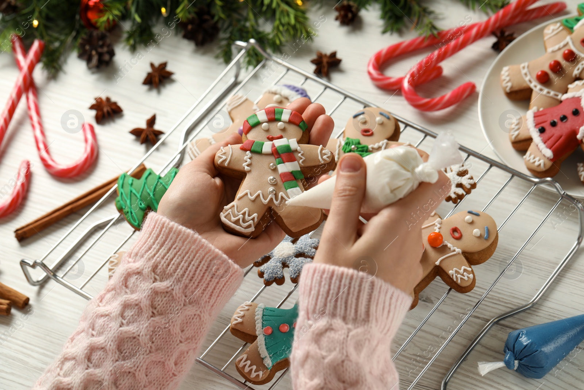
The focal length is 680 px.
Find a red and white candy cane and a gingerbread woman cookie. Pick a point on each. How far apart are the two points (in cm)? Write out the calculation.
Red and white candy cane: pixel (40, 130), depth: about 72.0 cm
Gingerbread woman cookie: pixel (272, 173), depth: about 54.4 cm
Gap in the image plane: about 25.7 cm
Depth gap = 72.0 - 54.4 = 17.6 cm
Distance = sqrt(gap in the image plane^2 + depth gap^2) = sqrt(25.7^2 + 17.6^2) = 31.1 cm
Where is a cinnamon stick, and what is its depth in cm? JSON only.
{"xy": [70, 207], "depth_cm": 67.2}
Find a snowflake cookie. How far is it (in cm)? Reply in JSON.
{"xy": [287, 259], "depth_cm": 59.2}
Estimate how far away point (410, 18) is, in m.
0.745
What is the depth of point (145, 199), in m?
0.603
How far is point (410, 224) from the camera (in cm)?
46.6
